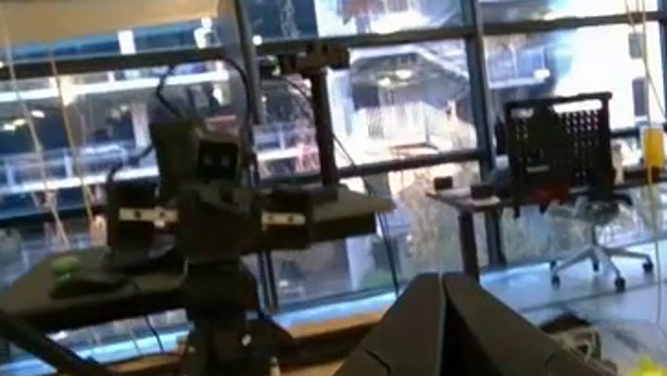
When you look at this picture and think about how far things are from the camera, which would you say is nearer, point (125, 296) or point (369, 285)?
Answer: The nearer one is point (125, 296).
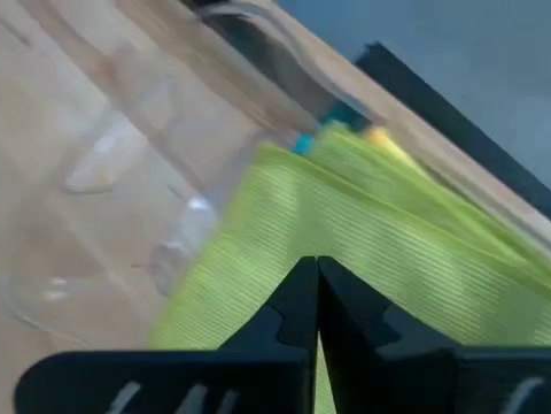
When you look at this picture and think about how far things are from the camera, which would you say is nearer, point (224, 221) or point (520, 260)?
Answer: The nearer one is point (520, 260).
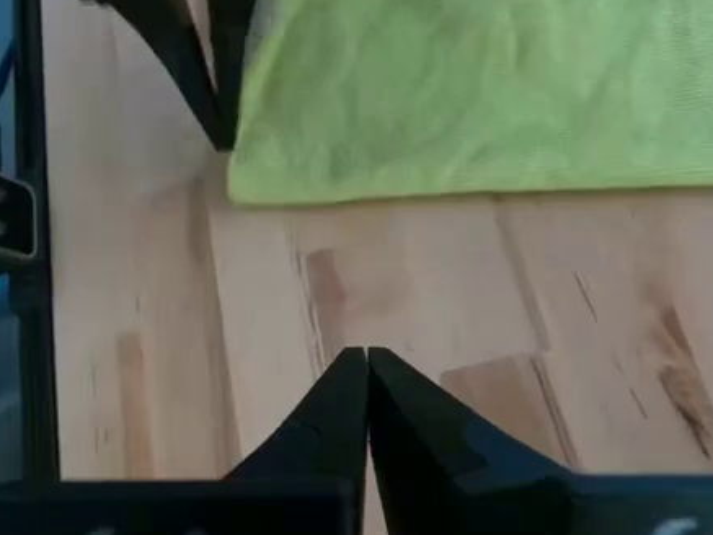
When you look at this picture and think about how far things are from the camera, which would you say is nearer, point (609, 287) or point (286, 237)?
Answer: The nearer one is point (609, 287).
